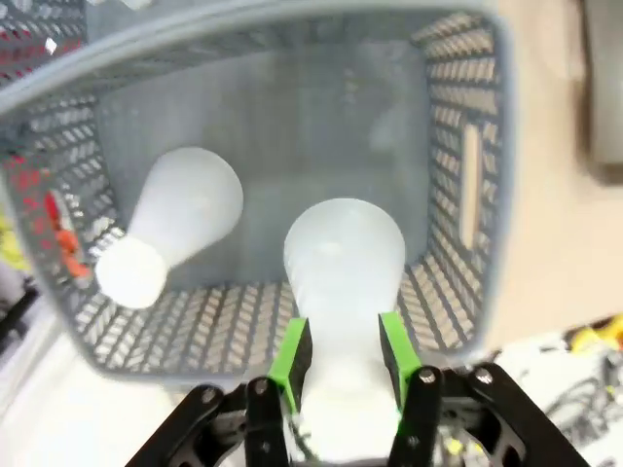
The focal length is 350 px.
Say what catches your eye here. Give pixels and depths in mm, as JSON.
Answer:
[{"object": "white conical flask", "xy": [344, 258], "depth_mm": 186}]

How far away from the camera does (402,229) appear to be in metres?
0.310

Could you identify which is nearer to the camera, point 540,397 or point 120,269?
point 120,269

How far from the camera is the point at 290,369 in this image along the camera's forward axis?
11.5 cm

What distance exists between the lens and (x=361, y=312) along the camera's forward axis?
15.5 cm

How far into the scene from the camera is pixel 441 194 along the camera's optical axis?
0.267 metres

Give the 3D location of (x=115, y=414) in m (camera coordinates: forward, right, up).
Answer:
(1.188, -0.834, -0.738)

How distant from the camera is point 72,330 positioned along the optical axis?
0.221 metres

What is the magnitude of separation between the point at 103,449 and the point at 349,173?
1.453 meters

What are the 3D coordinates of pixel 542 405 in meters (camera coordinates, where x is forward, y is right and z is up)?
(0.680, 0.568, -0.413)

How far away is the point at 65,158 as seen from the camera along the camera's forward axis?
226mm

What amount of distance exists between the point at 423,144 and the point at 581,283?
283 mm

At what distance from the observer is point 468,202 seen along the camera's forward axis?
0.304 meters

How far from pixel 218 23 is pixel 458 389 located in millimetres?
170

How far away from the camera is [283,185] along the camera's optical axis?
0.291 metres

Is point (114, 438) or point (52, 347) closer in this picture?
point (114, 438)

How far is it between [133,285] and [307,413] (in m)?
0.114

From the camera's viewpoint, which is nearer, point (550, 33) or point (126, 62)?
point (126, 62)
